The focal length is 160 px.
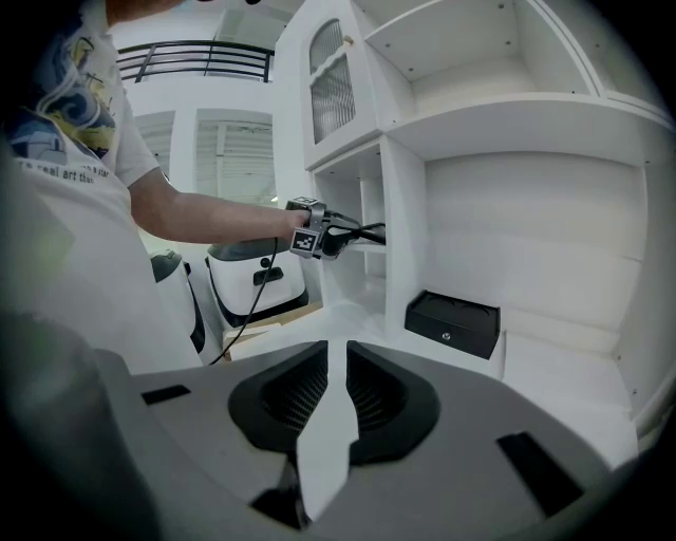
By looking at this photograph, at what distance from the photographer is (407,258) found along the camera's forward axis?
383 mm

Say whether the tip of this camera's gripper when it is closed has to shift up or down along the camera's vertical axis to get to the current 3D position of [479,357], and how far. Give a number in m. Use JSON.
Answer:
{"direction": "down", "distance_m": 0.161}

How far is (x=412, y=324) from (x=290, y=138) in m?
1.435

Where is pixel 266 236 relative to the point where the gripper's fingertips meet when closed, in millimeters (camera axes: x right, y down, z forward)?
(-143, -120, 204)

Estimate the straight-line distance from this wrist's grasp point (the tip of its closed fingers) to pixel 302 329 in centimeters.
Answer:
41.6

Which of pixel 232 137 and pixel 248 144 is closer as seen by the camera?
pixel 232 137

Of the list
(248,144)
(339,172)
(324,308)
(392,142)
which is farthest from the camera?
(248,144)

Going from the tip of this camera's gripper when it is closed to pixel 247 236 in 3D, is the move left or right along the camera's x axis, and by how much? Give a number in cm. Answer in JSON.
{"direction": "left", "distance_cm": 17.7}

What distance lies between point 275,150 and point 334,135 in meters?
1.387

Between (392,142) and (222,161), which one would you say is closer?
(392,142)

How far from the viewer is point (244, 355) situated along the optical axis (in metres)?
0.367

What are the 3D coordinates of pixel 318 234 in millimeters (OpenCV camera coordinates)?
(-44, -72, 326)

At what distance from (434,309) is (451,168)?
0.403m

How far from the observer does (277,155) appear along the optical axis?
1.276 m

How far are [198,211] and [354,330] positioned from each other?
478 millimetres

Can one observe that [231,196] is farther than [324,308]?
Yes

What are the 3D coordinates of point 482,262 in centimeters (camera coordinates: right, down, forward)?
(39.5, -1.6, 35.7)

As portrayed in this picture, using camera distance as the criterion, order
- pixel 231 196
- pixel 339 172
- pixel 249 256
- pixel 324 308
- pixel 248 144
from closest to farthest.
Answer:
pixel 339 172 < pixel 324 308 < pixel 249 256 < pixel 248 144 < pixel 231 196

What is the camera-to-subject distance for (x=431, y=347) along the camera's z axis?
35.3 cm

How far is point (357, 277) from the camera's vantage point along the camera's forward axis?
0.673 meters

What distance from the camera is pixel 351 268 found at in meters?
0.640

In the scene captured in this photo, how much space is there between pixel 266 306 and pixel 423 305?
74.2 cm

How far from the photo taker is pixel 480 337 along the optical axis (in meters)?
0.279

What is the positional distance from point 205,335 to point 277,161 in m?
1.512

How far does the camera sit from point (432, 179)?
40.5cm

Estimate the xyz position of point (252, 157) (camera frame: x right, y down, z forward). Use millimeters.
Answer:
(-1571, -2011, 2359)

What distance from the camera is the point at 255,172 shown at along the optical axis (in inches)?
117.00
